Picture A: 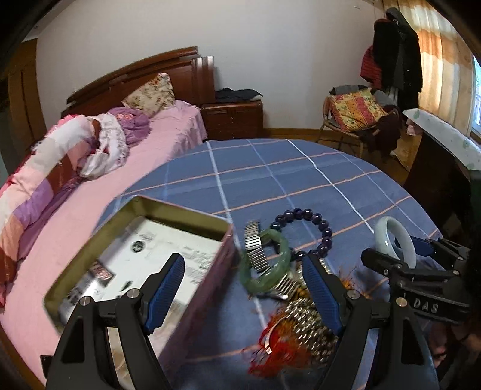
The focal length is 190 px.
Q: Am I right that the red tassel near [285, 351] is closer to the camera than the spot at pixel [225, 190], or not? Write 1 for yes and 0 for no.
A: 1
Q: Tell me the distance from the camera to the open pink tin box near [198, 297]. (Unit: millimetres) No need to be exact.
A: 128 millimetres.
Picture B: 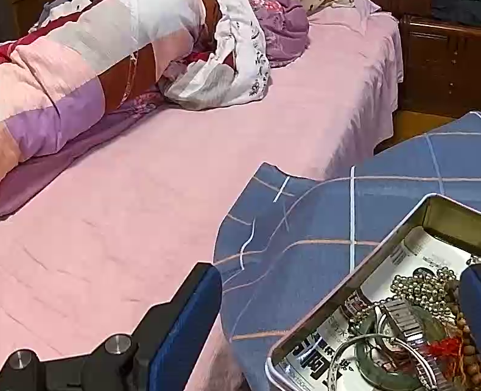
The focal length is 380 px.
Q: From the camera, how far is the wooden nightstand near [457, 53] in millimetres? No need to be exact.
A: 1348 millimetres.
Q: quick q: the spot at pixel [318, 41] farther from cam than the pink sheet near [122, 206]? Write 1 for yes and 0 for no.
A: 1
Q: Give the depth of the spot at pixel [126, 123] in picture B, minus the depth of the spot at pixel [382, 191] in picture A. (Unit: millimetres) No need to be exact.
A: 592 millimetres.
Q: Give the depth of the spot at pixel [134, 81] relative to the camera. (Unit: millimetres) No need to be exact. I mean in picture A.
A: 1249 millimetres.
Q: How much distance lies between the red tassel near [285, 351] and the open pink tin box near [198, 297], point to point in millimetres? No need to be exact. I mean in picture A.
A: 83 millimetres.
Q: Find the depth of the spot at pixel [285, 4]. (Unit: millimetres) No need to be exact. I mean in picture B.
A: 1118 millimetres.
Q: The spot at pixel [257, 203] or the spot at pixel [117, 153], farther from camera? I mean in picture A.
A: The spot at pixel [117, 153].
